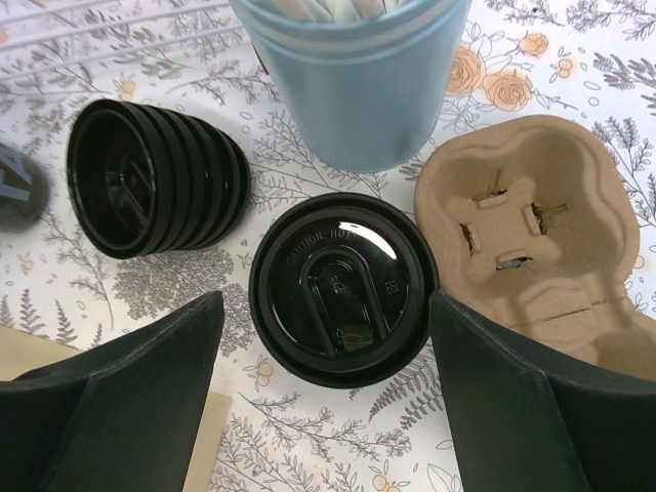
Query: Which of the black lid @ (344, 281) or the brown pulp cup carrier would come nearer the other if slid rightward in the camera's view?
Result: the black lid
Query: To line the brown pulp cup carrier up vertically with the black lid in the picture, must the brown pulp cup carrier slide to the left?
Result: yes
